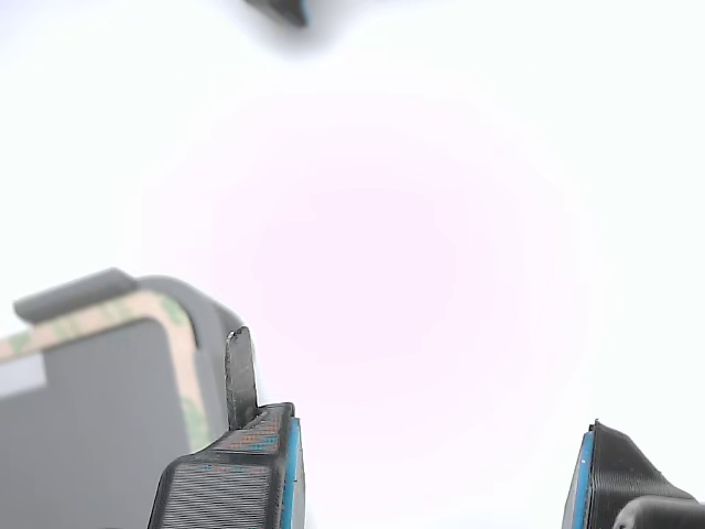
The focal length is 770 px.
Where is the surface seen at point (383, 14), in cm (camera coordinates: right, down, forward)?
(1.0, -14.2, 38.2)

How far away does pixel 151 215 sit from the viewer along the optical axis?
14.76 inches

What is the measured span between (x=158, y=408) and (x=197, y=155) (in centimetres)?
14.7

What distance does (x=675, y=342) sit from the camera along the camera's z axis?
32.5cm

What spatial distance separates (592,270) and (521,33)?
0.130m

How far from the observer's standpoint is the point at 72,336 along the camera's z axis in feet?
0.986

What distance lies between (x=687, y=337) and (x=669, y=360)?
0.015 m

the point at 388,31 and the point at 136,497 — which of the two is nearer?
the point at 136,497

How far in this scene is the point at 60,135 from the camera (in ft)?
1.298

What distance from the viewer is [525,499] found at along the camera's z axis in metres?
0.319

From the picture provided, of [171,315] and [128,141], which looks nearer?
[171,315]

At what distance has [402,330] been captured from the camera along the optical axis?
0.345 m

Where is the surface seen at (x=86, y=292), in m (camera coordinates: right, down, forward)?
(-0.117, 0.005, 0.301)

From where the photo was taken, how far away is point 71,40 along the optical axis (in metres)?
0.411

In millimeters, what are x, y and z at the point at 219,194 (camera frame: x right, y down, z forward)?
(-72, -43, 372)

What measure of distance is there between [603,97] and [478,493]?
20.2 centimetres

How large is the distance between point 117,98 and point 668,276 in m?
0.306

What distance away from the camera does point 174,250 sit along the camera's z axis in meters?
0.368

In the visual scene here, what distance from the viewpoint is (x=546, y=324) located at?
1.103 feet

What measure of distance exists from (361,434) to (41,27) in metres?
0.323
